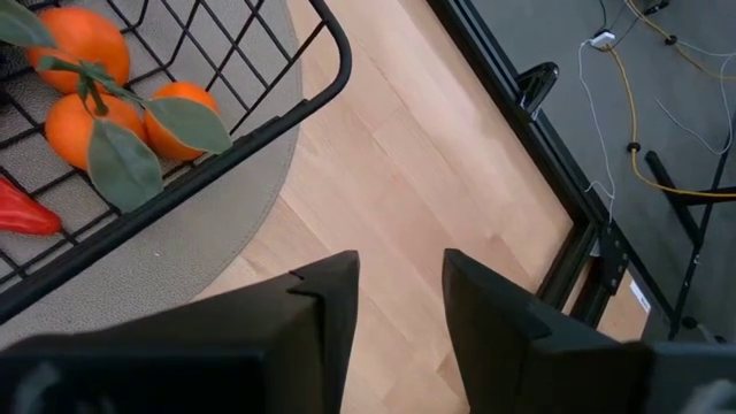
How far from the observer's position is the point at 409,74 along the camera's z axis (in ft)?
1.176

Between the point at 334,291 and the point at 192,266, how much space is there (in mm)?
198

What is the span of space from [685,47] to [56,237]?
355.7cm

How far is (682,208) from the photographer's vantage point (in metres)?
2.180

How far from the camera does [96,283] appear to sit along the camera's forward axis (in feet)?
0.707

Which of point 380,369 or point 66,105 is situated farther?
point 380,369

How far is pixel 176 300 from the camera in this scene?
0.772 ft

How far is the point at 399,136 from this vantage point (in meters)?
0.344

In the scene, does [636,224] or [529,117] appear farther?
[636,224]

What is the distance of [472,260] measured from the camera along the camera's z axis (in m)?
0.100

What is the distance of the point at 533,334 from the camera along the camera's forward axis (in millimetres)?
66

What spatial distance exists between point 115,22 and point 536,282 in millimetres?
442

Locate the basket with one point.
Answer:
(265, 121)

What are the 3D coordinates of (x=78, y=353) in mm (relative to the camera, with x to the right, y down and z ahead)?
(-26, 13, 34)

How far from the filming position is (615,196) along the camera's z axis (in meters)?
1.895

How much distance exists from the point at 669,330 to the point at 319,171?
242.4 centimetres

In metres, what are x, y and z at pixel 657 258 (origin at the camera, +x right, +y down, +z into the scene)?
(1.581, 0.262, 2.005)

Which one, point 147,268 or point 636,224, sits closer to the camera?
point 147,268

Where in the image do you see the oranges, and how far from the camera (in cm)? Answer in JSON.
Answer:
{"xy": [85, 46], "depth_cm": 20.2}
